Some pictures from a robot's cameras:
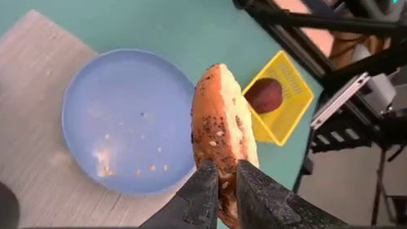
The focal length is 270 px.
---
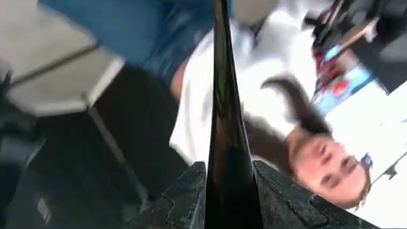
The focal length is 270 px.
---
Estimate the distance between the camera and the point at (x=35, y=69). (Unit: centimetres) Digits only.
137.7

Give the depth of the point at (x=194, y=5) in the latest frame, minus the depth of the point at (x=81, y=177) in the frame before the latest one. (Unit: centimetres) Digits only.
45.6

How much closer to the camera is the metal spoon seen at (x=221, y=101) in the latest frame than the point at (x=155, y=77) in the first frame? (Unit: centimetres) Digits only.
30.5

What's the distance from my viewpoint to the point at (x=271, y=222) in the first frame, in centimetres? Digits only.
6.3

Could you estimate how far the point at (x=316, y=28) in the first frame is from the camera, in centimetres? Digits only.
53.8

